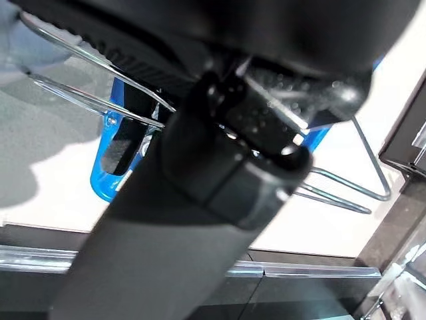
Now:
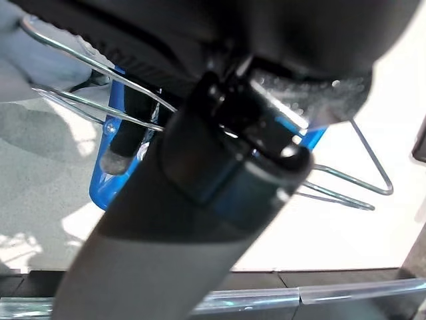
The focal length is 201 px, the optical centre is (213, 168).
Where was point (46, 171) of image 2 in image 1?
[33, 125]
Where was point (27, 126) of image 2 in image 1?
[18, 77]
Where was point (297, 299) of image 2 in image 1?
[261, 271]
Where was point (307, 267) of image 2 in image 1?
[274, 247]
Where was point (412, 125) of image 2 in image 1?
[383, 128]
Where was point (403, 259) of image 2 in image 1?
[359, 250]
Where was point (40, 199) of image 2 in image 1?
[24, 153]
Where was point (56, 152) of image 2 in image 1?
[45, 108]
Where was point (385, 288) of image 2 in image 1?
[340, 271]
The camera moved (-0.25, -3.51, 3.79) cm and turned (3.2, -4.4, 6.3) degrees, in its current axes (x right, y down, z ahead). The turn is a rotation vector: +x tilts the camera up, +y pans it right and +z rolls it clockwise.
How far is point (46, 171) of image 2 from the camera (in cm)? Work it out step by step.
In image 1: (33, 125)
Lens distortion: small
Without the rotation = (33, 125) rotated by (-3.2, 4.4, -6.3) degrees = (58, 157)
Parallax in y = 157 - 171 = -14 px
Pixels from centre = 157 - 168 = -11 px
Depth = (focal length * move down - pixels from centre * move ahead) / parallax = (201 * (-3.51) - (-11) * 3.79) / (-14) = (-705.51 - (-41.69)) / (-14) = -663.82 / (-14) = 47.4 cm
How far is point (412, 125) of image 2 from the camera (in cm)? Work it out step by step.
In image 1: (383, 128)
Lens distortion: small
Without the rotation = (383, 128) rotated by (-3.2, 4.4, -6.3) degrees = (404, 117)
Parallax in x = 404 - 412 = -8 px, too small to triangulate
Estimated depth ~ 75.3 cm
